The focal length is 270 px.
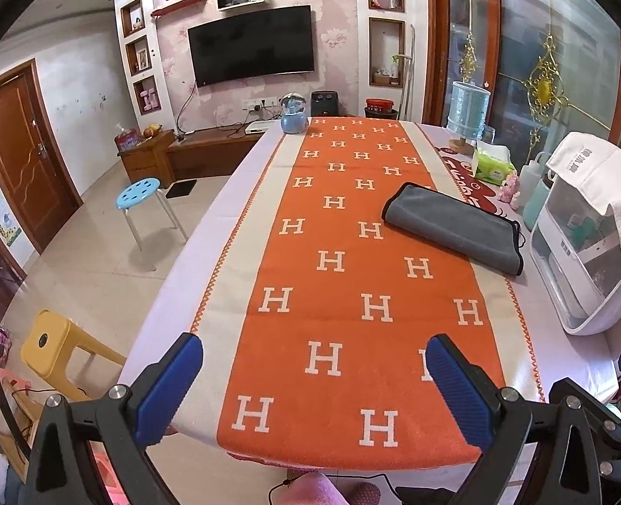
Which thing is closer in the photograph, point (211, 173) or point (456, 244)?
point (456, 244)

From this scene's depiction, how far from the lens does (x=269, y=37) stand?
65.94 inches

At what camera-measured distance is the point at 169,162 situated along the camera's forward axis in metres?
2.23

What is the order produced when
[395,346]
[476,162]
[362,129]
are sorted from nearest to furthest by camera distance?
[395,346] < [476,162] < [362,129]

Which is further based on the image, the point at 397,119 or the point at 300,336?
the point at 397,119

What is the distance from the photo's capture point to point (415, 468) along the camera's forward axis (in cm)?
21.7

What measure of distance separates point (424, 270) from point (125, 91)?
4.25 metres

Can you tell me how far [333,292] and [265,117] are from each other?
233.1 centimetres

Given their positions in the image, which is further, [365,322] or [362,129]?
[362,129]

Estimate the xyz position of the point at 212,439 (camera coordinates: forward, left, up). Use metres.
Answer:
(0.248, 0.120, -0.225)

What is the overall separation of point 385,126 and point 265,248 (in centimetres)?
78.8

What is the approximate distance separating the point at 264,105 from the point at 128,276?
1.85 m

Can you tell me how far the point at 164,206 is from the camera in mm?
1558

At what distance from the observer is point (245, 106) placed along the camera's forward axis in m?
2.20

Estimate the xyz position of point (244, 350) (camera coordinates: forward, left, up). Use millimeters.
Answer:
(337, 90, -132)

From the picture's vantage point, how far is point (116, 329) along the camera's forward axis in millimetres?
1193

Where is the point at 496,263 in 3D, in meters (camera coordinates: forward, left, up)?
(0.402, -0.341, -0.017)

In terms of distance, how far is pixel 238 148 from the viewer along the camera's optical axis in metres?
2.11

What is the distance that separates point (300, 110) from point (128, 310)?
1.41 meters

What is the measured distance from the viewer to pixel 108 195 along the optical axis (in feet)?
7.82

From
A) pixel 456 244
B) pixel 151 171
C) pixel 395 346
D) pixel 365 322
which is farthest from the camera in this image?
pixel 151 171

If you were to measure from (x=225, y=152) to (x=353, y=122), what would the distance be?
150.8cm

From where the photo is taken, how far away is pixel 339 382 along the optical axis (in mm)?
299
